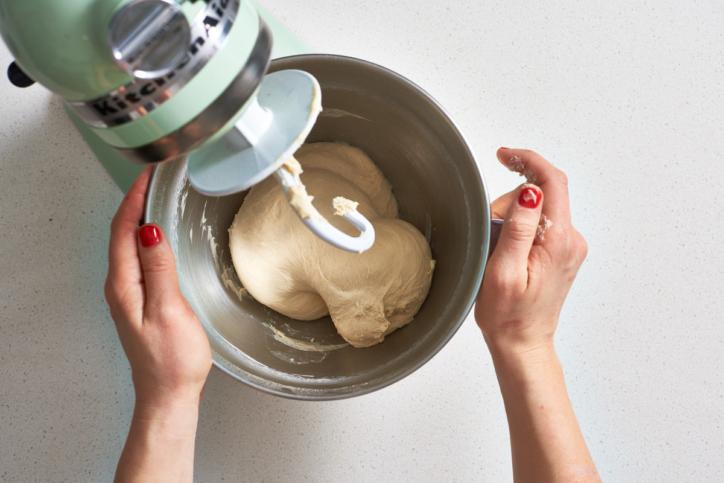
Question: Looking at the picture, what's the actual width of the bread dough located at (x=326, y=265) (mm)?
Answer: Maybe 132 millimetres.

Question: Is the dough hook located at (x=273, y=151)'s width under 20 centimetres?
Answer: yes

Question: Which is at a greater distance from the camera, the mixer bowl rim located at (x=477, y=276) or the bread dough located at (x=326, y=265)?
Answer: The bread dough sits farther back.

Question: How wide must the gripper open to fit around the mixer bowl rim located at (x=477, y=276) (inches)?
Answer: Looks like 8.4 inches.

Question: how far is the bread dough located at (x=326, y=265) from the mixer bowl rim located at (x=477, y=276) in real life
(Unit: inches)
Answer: Close to 4.9 inches.

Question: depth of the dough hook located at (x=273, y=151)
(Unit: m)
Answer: Somewhere near 0.242 metres.

